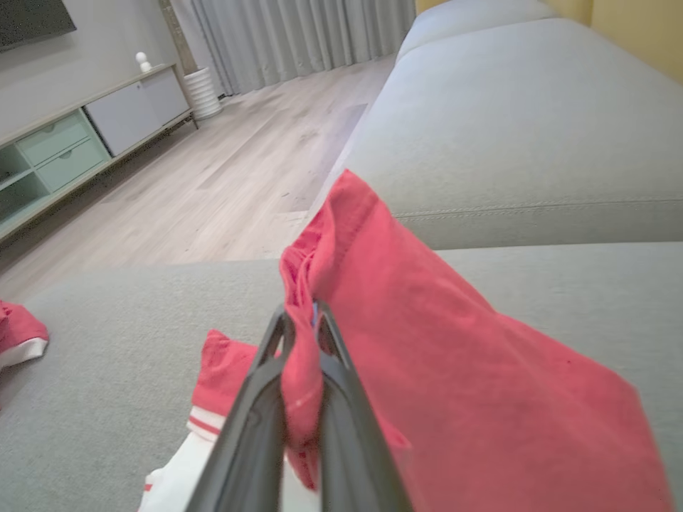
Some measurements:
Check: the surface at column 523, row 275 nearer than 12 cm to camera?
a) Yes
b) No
b

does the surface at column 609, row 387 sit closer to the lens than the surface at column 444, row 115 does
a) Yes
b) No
a

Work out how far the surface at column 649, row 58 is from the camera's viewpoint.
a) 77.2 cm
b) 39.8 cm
a

